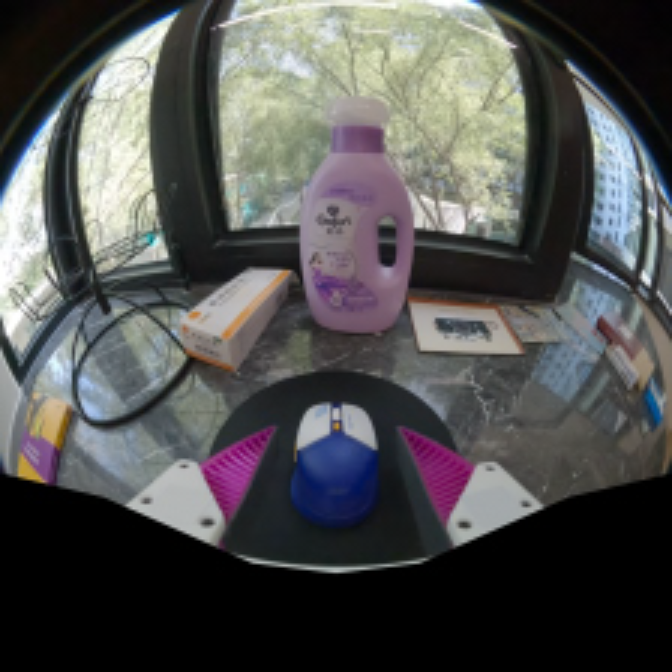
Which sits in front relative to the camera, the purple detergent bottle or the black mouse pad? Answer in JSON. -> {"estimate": "black mouse pad"}
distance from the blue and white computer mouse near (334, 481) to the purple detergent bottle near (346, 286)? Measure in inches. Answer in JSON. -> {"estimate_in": 8.0}
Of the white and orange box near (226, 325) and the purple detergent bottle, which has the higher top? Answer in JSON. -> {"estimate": "purple detergent bottle"}
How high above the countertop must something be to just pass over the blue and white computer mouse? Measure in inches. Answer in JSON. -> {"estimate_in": 1.9}
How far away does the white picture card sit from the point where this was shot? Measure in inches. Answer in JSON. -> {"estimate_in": 13.3}
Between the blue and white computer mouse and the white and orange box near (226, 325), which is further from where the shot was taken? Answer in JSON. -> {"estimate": "white and orange box"}
